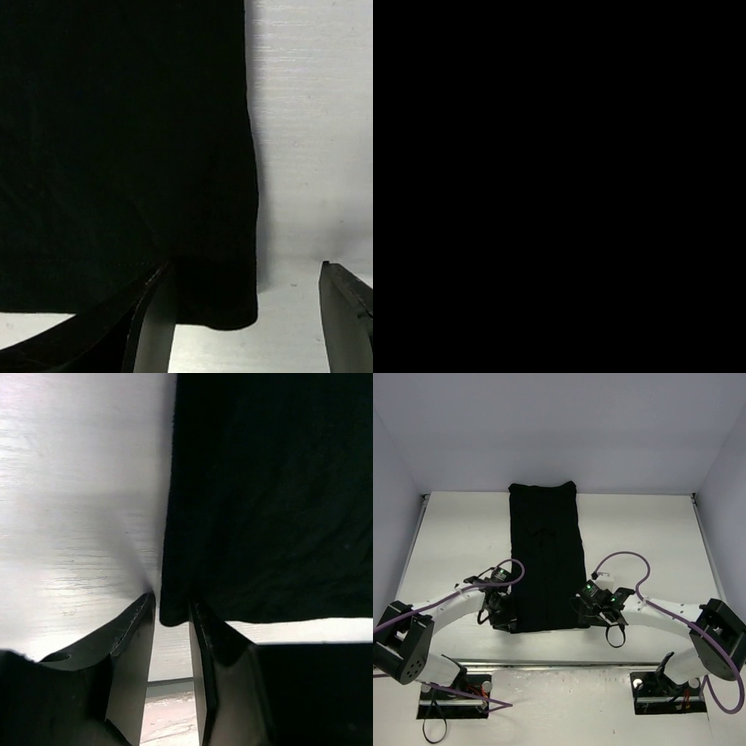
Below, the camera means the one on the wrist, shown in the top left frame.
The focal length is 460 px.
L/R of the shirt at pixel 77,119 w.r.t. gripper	left
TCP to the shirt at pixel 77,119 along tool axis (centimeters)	3.5
